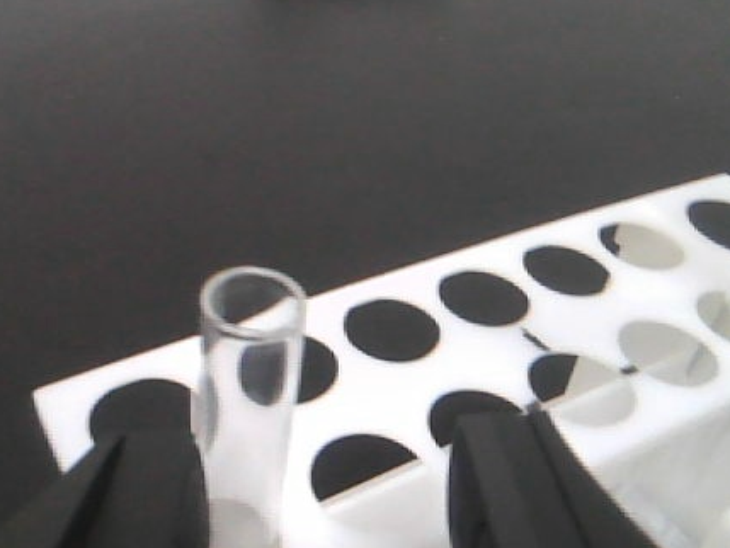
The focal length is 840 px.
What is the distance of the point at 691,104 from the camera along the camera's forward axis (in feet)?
1.755

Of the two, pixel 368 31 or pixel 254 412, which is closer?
pixel 254 412

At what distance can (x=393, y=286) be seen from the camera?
211 mm

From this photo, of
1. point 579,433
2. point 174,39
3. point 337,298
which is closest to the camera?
point 579,433

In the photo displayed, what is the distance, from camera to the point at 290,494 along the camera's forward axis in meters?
0.158

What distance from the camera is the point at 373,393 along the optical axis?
0.591ft

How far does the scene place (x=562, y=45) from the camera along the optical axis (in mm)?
594

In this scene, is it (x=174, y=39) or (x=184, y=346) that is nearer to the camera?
(x=184, y=346)

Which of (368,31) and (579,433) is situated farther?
(368,31)

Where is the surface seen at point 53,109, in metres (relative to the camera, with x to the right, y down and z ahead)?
(-0.170, -0.090, 0.452)

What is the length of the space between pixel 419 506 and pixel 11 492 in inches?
6.28

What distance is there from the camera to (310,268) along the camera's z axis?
0.367 metres

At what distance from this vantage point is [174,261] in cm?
36.0

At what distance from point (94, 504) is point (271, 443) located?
3.9 centimetres

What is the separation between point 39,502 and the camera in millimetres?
92

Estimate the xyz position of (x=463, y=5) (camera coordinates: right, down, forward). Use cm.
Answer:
(7.4, -20.2, 63.8)

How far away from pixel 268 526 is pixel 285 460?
0.014 m

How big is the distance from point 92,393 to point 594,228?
145mm

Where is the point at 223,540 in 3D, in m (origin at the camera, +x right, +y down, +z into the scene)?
(-0.024, 0.044, 0.140)

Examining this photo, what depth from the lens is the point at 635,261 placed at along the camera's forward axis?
0.254m

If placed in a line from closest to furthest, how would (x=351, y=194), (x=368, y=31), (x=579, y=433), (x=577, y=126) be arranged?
1. (x=579, y=433)
2. (x=351, y=194)
3. (x=577, y=126)
4. (x=368, y=31)

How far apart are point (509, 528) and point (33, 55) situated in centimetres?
48.9

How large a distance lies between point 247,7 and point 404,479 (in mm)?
498
